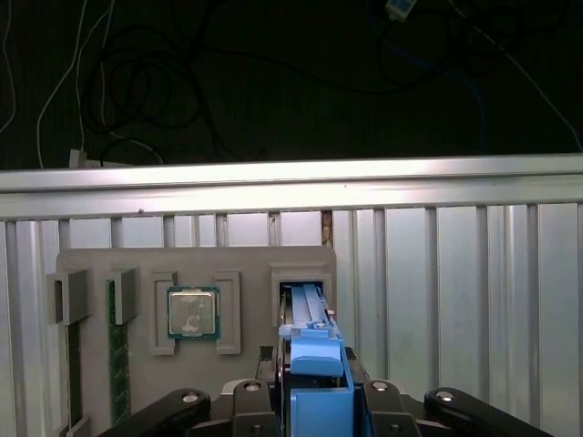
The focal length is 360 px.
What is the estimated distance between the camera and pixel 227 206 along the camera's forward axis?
269 mm

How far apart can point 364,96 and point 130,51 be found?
2.328ft

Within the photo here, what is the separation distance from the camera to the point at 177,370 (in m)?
0.262

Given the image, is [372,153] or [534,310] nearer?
[534,310]

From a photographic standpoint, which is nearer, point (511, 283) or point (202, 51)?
point (511, 283)

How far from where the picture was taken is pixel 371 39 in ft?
3.501

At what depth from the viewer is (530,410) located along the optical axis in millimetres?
277

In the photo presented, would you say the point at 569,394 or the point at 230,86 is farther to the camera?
the point at 230,86

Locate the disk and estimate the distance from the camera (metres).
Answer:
(314,360), 0.124 metres

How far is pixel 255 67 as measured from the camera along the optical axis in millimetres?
1063

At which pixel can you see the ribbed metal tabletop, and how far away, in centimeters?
[455,274], 27.3 centimeters

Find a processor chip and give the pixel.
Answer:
(192, 312)

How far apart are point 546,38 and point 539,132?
0.919 ft

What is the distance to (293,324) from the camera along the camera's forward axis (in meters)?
0.155

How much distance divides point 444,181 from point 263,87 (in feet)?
2.952

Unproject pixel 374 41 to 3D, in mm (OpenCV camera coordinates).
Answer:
(249, -543, 1068)

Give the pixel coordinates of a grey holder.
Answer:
(92,264)

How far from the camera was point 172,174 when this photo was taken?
26.7 cm

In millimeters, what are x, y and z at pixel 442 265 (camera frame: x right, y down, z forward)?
(115, 32, 273)

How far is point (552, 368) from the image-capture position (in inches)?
10.88

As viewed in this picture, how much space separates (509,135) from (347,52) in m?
0.557
